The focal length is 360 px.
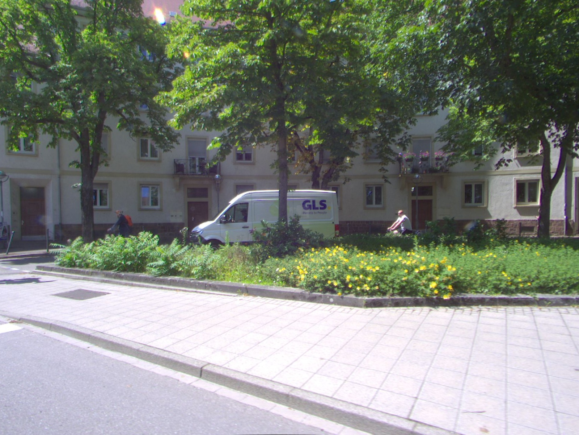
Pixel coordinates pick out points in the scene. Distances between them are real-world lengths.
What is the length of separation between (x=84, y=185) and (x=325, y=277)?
54.8ft

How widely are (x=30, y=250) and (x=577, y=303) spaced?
19776 mm

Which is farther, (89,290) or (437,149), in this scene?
(437,149)

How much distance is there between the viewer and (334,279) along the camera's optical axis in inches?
223

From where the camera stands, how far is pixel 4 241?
17277 mm

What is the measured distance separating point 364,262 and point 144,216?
64.9 ft

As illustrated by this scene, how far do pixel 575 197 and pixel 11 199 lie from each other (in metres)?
32.8

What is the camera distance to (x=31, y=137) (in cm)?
2018

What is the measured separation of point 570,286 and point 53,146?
78.5ft

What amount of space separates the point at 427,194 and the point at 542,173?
679 centimetres

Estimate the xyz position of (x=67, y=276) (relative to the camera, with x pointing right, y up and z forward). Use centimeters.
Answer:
(-594, -152, 923)

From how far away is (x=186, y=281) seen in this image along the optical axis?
23.5 ft

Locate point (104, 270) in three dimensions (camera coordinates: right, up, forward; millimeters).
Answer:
(-4683, -1298, 8785)

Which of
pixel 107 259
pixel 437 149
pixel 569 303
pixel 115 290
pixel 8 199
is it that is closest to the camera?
pixel 569 303

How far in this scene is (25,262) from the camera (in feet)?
40.8

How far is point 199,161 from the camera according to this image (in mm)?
23578

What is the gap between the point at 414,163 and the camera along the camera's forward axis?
24693 mm

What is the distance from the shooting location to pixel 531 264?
592 centimetres

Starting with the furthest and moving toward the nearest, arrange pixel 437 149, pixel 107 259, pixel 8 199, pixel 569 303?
1. pixel 437 149
2. pixel 8 199
3. pixel 107 259
4. pixel 569 303

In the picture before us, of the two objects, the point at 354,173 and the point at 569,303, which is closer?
the point at 569,303

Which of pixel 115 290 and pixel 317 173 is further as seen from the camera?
pixel 317 173

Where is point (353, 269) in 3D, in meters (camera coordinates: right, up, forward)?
(1.01, -0.79, 5.71)

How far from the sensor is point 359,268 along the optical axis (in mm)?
5691
